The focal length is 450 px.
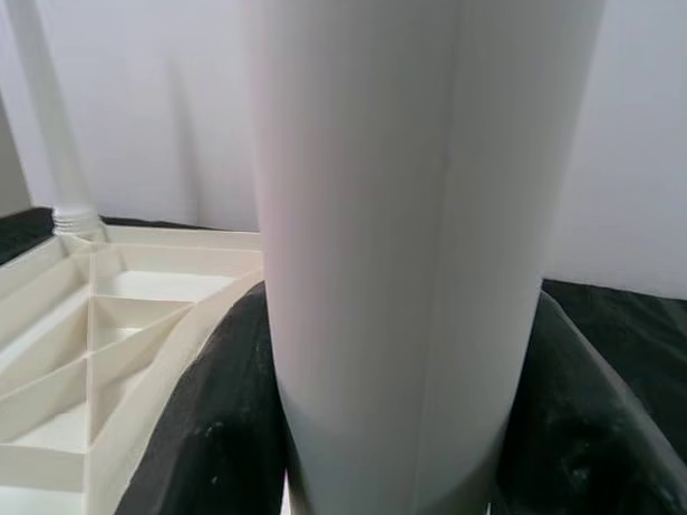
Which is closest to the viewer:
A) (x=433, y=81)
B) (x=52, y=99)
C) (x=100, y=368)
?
(x=433, y=81)

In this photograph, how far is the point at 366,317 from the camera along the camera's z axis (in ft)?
0.178

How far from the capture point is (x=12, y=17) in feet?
1.265

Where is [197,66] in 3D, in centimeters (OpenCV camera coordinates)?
(-17.1, -22.5, 51.7)

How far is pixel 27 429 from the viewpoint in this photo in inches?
10.76

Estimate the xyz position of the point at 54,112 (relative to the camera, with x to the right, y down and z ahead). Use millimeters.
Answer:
(-292, -147, 442)

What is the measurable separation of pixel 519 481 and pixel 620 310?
484mm

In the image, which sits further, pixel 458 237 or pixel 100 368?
pixel 100 368

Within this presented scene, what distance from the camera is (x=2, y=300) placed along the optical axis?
37.9 cm

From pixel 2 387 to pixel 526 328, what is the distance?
1.159 feet

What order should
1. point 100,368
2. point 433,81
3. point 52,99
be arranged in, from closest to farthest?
point 433,81 → point 100,368 → point 52,99

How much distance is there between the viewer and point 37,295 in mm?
402

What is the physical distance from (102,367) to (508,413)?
32.4cm

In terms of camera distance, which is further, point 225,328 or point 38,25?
point 38,25

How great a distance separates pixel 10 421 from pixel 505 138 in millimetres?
327

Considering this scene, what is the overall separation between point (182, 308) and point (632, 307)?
0.448m

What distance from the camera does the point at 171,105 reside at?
0.543 metres

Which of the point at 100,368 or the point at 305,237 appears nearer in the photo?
the point at 305,237

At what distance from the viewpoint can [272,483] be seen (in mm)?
61

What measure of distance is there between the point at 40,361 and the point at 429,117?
362mm

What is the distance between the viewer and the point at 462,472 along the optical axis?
6.1cm

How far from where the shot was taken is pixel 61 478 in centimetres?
24.1

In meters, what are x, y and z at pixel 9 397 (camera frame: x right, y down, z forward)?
(-0.205, 0.086, 0.274)
